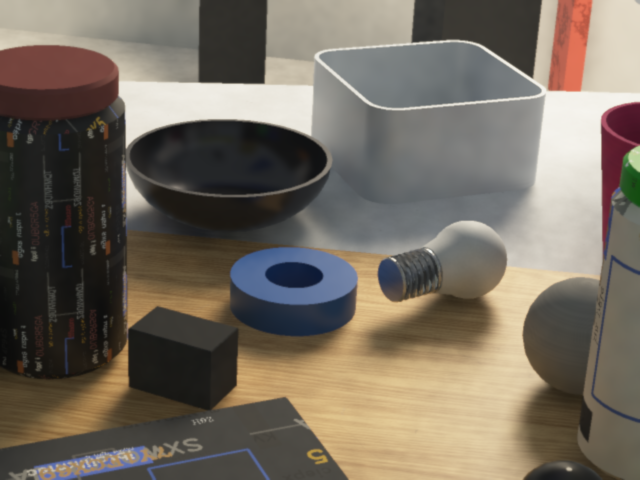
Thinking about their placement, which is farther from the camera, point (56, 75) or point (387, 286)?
point (387, 286)

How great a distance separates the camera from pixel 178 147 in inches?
37.41

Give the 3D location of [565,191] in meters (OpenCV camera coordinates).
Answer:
(0.163, -0.032, 0.981)

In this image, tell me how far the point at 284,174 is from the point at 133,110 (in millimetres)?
184

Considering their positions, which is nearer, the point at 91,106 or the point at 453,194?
the point at 91,106

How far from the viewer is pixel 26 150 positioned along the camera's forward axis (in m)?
0.672

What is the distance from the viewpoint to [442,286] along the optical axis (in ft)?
2.639

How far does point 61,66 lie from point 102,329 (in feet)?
0.427

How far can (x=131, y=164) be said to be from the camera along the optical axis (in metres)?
0.884

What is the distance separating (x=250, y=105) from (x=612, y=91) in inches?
115.00

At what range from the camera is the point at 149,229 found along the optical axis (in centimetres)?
89.7

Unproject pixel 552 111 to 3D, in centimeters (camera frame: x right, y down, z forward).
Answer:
(17.7, -9.8, 112.1)

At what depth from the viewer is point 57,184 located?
0.680m

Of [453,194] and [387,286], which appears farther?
[453,194]

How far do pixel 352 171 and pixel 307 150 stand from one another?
0.040 m

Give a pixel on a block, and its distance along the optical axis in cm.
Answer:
(182,357), 70.4 cm

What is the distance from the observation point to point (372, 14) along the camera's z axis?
3.929 m

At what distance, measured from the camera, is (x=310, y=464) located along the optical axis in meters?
0.652
